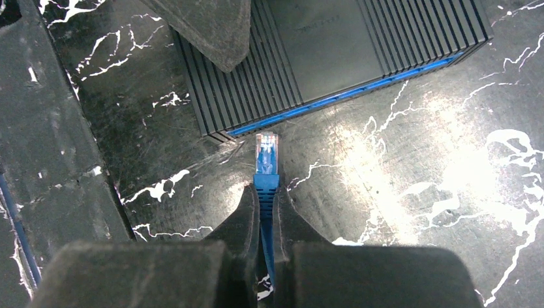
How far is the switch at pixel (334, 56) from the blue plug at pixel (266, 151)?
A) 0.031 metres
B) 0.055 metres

B

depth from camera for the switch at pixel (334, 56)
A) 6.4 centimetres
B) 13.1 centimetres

B

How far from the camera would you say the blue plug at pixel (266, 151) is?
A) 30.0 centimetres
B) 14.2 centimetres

B

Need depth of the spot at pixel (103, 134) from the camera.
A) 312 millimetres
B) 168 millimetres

B

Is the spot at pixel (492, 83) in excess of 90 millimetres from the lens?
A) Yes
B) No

A

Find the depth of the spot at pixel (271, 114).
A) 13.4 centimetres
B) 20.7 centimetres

A

